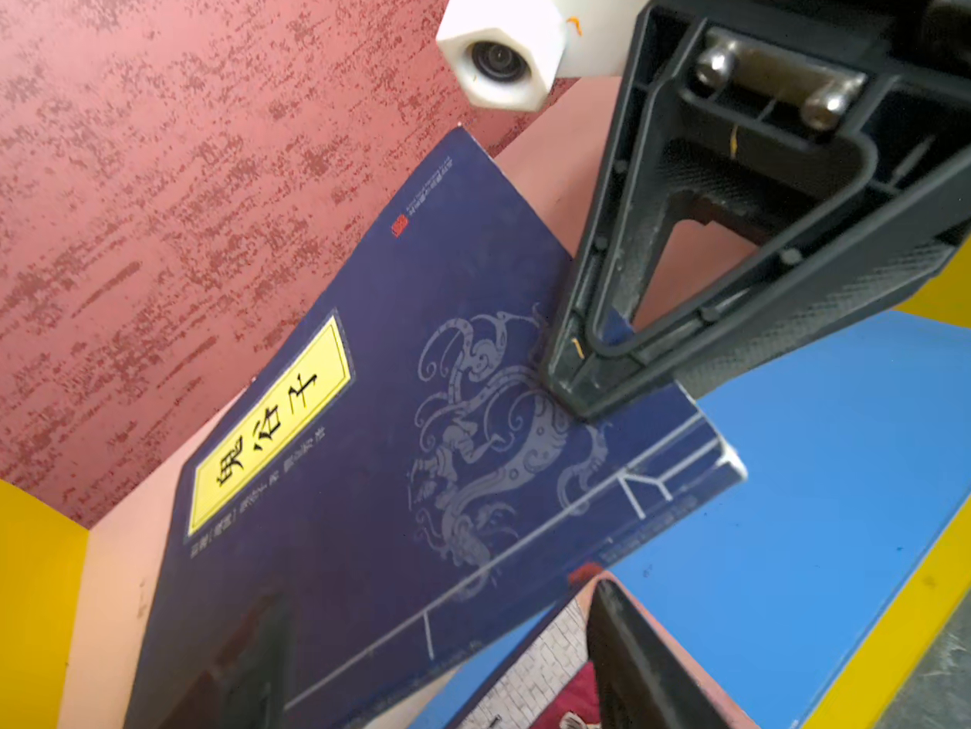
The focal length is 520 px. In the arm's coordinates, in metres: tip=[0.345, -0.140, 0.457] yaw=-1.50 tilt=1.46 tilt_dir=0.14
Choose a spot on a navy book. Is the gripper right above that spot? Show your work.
Navy book: at (395, 493)
Going straight down, the gripper lands at: (481, 658)
Error right in the picture ≈ -0.020 m
Error up in the picture ≈ 0.043 m
Picture right, in the arm's axes = (cos(yaw), sin(yaw)) = (cos(-1.50), sin(-1.50)) = (0.071, -0.997)
Picture up, in the arm's axes = (-sin(yaw), cos(yaw)) = (0.997, 0.071)
Move = error right × picture right + error up × picture up = -0.020 × (0.071, -0.997) + 0.043 × (0.997, 0.071) = (0.041, 0.023) m
Goal = tip + move = (0.345, -0.140) + (0.041, 0.023) = (0.386, -0.117) m
Length of the move = √(0.041² + 0.023²) = 0.047 m
Lined up (within 0.02 m)? 0.047 ≥ 0.02, so no
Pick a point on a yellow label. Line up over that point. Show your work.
Yellow label: at (318, 373)
Going straight down, the gripper lands at: (481, 658)
Error right in the picture ≈ -0.053 m
Error up in the picture ≈ 0.102 m
Picture right, in the arm's axes = (cos(yaw), sin(yaw)) = (cos(-1.50), sin(-1.50)) = (0.071, -0.997)
Picture up, in the arm's axes = (-sin(yaw), cos(yaw)) = (0.997, 0.071)
Move = error right × picture right + error up × picture up = -0.053 × (0.071, -0.997) + 0.102 × (0.997, 0.071) = (0.098, 0.060) m
Goal = tip + move = (0.345, -0.140) + (0.098, 0.060) = (0.443, -0.080) m
Length of the move = √(0.098² + 0.060²) = 0.115 m
Already lined up (within 0.02 m)? 0.115 ≥ 0.02, so no
